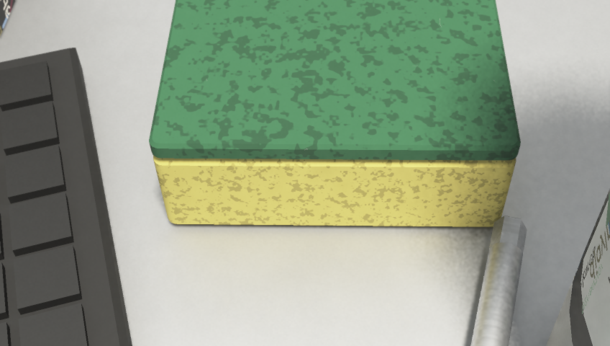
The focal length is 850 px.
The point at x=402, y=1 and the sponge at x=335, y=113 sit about five centimetres from each other.
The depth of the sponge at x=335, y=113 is twenty-three centimetres.
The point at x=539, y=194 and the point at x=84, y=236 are fourteen centimetres apart.
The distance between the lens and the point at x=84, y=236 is twenty-four centimetres.
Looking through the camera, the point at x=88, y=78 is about thirty centimetres away.
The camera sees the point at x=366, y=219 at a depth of twenty-five centimetres.
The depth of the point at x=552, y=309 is twenty-four centimetres.
